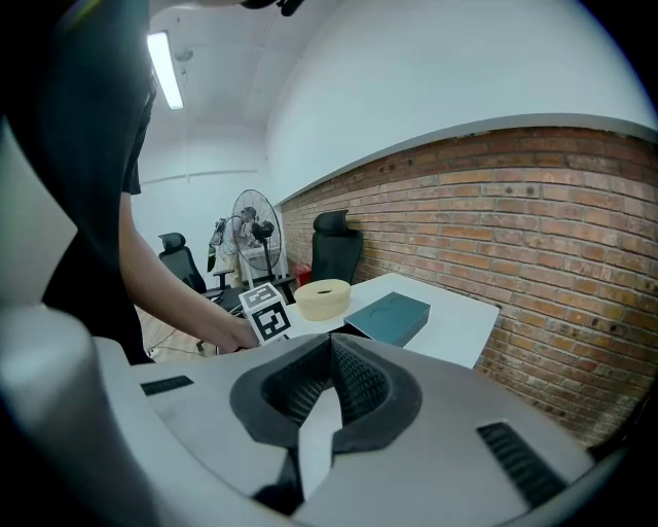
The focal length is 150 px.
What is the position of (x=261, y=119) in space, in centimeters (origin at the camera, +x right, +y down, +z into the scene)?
(-136.2, -274.7, 231.0)

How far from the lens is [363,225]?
1092 millimetres

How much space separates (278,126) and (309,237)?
6.085 feet

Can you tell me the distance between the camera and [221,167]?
224.6 cm

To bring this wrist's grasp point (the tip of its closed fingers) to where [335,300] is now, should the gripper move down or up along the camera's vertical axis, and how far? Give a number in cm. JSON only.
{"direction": "down", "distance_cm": 9.1}

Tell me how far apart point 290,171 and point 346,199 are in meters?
1.006

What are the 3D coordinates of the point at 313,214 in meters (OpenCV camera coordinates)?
(-0.203, -0.513, 1.754)

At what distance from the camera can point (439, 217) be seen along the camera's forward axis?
2.089 ft

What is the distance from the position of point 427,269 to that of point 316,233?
0.918 metres

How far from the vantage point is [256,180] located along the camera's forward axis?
264.1cm

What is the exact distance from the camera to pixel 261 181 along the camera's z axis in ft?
8.845

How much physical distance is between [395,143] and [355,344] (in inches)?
32.74

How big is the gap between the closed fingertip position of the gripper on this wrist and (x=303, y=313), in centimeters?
48.6

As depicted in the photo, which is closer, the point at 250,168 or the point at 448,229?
the point at 448,229

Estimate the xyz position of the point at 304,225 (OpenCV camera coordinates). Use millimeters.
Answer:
(-339, -435, 2006)

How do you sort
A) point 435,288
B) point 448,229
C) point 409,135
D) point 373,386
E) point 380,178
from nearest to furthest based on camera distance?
1. point 373,386
2. point 409,135
3. point 448,229
4. point 435,288
5. point 380,178

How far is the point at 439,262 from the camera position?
67.6 cm

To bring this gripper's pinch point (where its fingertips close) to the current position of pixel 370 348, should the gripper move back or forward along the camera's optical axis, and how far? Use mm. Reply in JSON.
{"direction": "back", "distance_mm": 21}

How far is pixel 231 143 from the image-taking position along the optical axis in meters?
2.225

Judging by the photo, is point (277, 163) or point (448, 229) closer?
point (448, 229)

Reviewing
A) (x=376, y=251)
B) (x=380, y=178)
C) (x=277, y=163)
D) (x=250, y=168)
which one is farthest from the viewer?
(x=250, y=168)

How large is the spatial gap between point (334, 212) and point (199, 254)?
8.815 feet

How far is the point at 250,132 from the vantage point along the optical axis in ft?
7.676

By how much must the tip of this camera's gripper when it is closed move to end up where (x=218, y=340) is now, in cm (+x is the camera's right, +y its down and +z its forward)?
(-18.3, 8.5, 10.6)

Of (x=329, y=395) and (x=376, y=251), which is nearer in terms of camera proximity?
(x=329, y=395)

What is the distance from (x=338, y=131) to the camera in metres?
0.885

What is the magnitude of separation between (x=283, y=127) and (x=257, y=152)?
1139mm
